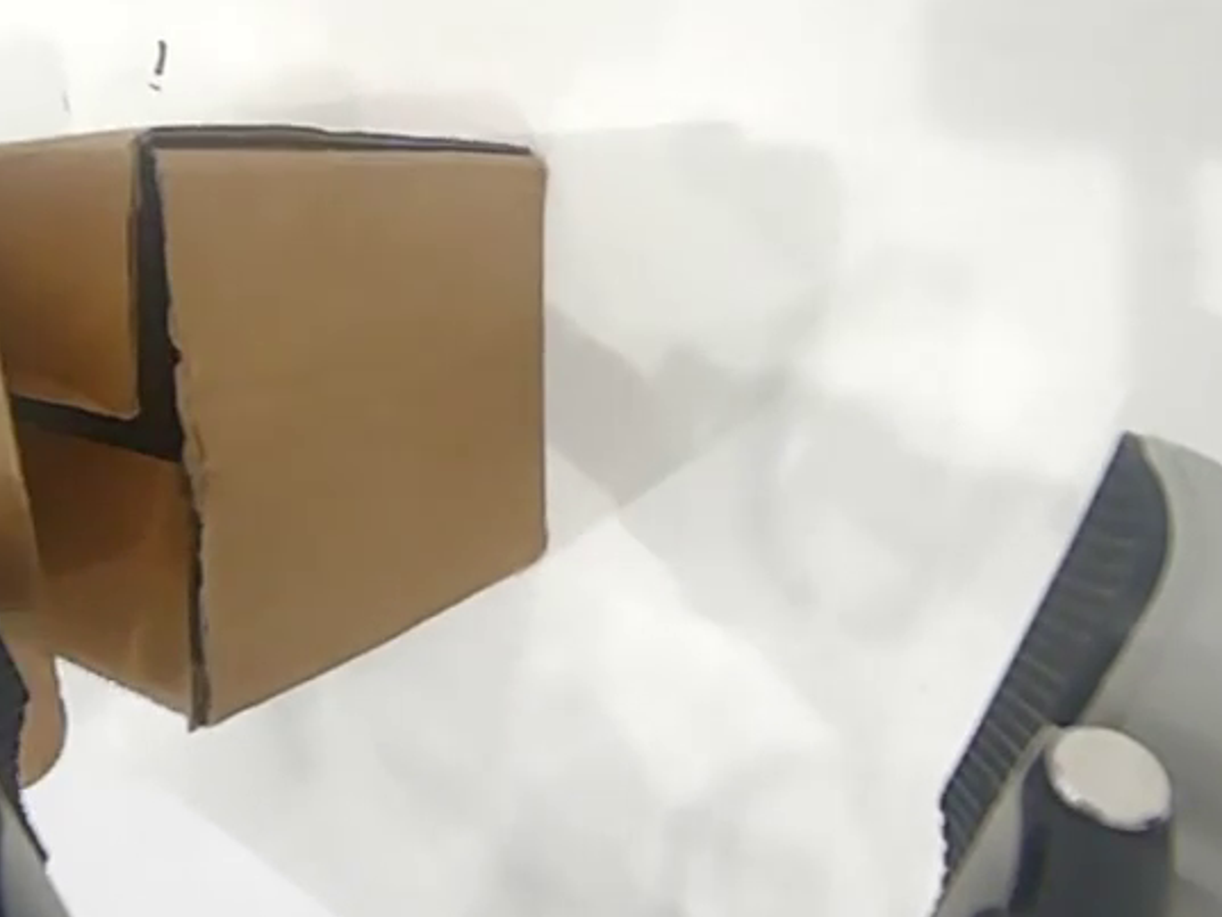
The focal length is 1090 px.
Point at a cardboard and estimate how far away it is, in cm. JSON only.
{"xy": [210, 401], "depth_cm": 14.8}
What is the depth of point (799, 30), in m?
0.17
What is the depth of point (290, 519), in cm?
16.0
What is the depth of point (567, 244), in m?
0.20
